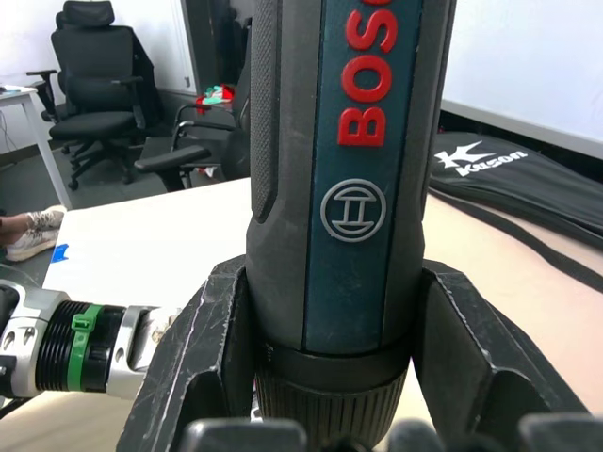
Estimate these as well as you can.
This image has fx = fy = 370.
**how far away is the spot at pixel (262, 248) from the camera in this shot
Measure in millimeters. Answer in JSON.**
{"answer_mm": 71}

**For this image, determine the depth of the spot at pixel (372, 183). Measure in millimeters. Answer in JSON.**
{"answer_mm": 65}

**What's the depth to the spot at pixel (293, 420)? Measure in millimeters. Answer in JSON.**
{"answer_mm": 82}

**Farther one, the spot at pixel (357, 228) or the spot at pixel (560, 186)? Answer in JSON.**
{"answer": "spot at pixel (560, 186)"}

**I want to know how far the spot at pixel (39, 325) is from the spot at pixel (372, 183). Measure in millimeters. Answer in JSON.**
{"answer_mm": 229}

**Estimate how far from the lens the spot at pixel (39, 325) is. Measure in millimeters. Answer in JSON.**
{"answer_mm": 209}

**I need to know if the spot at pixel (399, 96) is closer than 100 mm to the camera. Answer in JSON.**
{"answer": true}

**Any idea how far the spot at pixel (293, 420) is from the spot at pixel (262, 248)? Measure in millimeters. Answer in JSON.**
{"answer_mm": 41}

